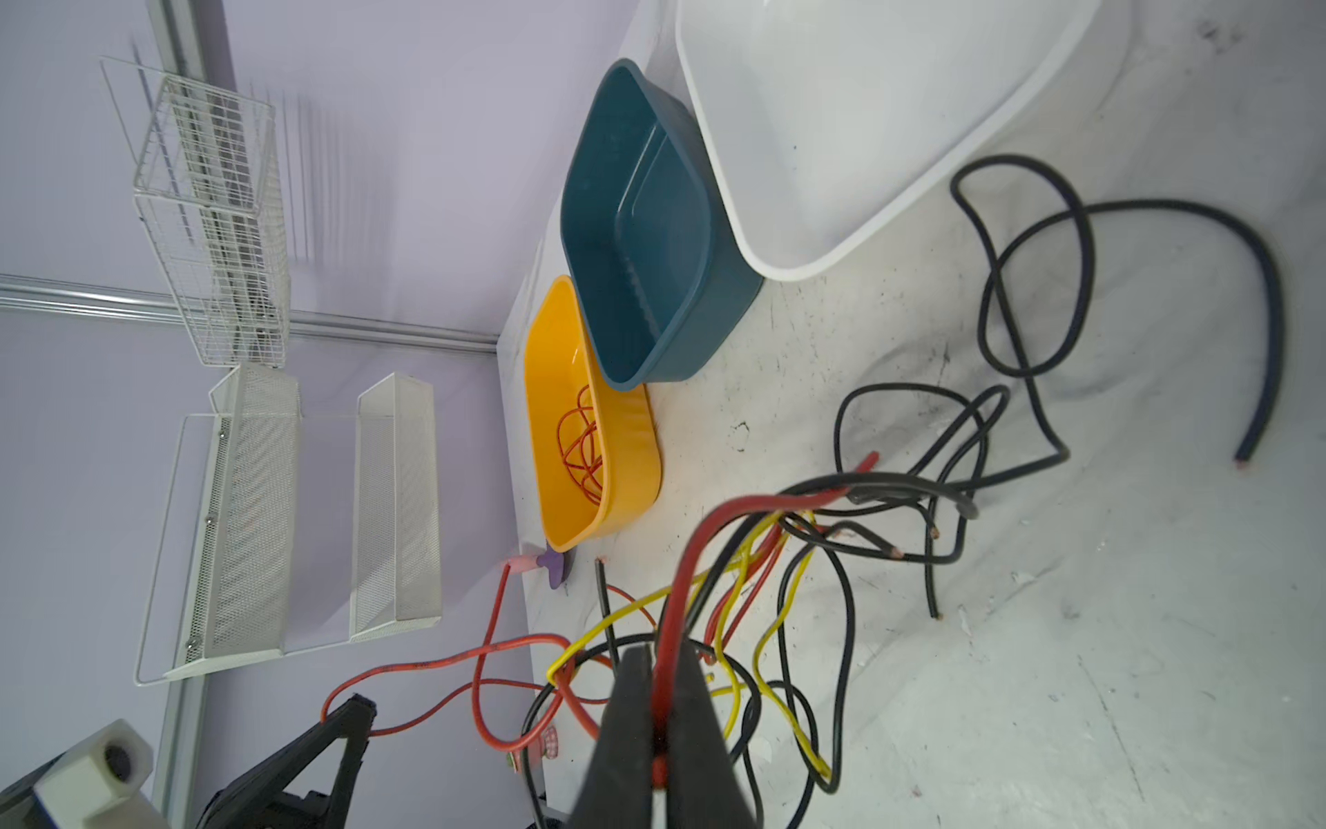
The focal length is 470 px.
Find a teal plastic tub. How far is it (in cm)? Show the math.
Pixel: (665, 280)
Endpoints: (595, 96), (698, 369)
Size in the image = √((698 - 595)² + (369 - 96)²) = 292 px
True size ≈ 25.1 cm
Distance from the camera = focal length · true size / size in the image = 470 · 25.1 / 292 = 40.4 cm
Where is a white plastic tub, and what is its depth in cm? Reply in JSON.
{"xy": [844, 96], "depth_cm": 27.2}
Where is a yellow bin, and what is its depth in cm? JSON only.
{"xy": [559, 360], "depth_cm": 57.1}
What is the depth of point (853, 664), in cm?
25.8
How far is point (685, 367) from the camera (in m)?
0.358
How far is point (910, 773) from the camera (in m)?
0.230
